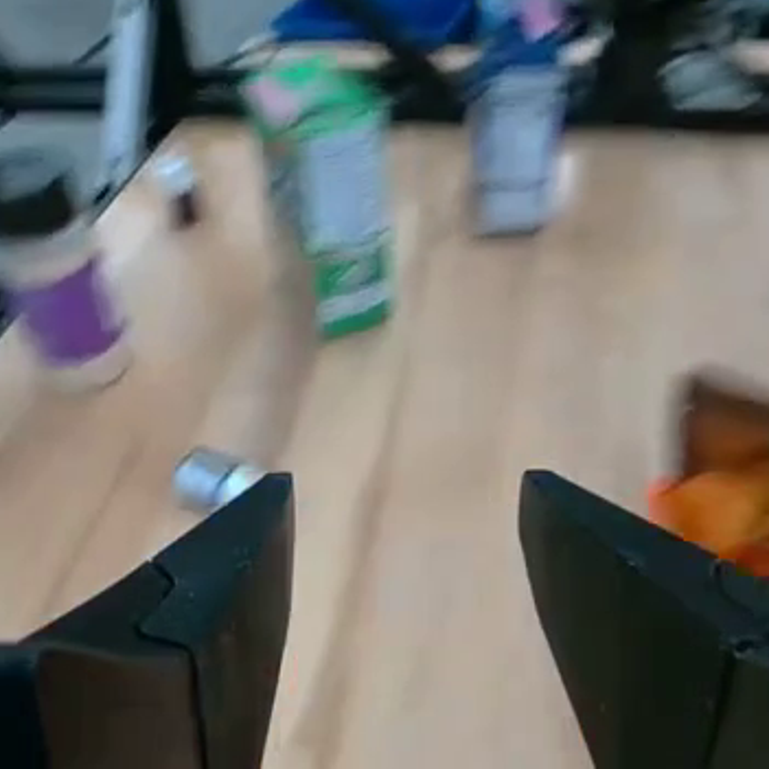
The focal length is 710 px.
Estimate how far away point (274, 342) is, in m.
0.382
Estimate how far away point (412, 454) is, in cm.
31.9
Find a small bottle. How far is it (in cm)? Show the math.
Position in the image: (49, 264)
Opposite edges: (7, 152), (87, 386)
Size in pixels = √((87 - 7)² + (386 - 152)²) = 247 px
Actual size ≈ 11.4 cm
Depth = focal length × actual size / size in pixels = 710 × 11.4 / 247 = 32.8 cm
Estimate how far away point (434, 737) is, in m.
0.231
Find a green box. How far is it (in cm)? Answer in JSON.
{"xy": [316, 112], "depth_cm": 30.6}
